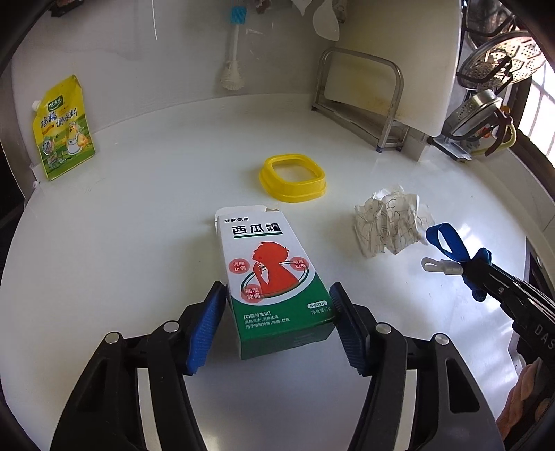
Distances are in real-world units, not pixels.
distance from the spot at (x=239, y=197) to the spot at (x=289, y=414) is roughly 20 centimeters
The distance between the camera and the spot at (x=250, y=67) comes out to 33 centimeters.
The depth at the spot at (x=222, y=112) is 37 centimeters.
